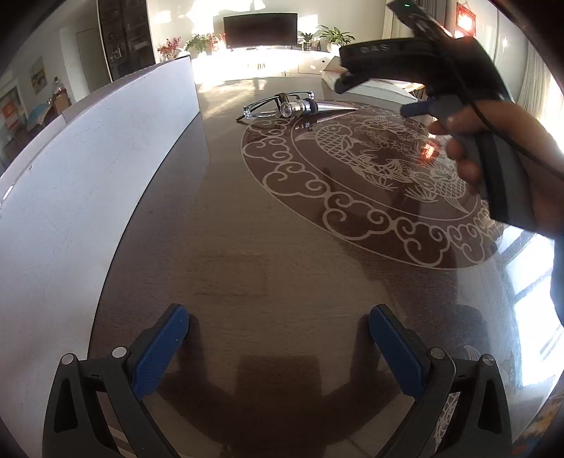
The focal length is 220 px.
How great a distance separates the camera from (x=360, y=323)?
0.394ft

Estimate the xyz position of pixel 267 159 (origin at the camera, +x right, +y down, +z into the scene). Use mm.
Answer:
(-10, -89, 210)

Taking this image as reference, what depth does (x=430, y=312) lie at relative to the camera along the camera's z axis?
0.12 meters

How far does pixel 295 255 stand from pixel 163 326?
0.09 m

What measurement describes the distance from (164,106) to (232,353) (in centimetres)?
26.3

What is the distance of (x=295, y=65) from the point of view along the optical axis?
193.9 centimetres

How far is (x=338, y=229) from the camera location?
15.9cm

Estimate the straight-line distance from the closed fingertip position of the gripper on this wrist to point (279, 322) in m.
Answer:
0.01

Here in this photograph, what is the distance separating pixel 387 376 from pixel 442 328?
5.5 centimetres

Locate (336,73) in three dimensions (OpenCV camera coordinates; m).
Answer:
(0.148, -0.430, 0.398)

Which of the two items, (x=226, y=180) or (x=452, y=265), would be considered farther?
(x=226, y=180)

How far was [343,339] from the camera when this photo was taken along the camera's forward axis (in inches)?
4.54

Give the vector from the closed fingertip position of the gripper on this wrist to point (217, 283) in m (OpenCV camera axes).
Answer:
(-0.038, -0.011, 0.006)

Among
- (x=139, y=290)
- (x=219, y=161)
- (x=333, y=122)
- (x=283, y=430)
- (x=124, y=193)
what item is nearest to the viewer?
(x=283, y=430)

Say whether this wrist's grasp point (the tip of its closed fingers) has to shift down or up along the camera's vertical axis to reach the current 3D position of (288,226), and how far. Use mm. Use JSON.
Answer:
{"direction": "up", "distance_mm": 50}

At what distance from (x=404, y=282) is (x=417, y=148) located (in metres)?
0.22

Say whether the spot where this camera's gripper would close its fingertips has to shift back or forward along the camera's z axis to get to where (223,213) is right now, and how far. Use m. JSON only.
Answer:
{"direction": "forward", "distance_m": 0.039}

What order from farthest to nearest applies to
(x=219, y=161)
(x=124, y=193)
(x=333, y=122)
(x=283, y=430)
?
(x=333, y=122)
(x=219, y=161)
(x=124, y=193)
(x=283, y=430)

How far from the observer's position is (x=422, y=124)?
0.30 meters

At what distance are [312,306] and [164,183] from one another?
0.601 feet

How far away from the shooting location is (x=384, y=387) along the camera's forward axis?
0.317 ft

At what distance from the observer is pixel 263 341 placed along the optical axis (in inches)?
4.57

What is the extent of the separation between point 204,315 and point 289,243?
0.07 metres

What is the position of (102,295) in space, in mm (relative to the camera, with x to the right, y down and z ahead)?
(-137, 39, 128)

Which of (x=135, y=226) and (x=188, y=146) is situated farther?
(x=188, y=146)

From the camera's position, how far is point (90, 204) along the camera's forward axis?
0.12 metres

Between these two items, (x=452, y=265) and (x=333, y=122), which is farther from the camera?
(x=333, y=122)
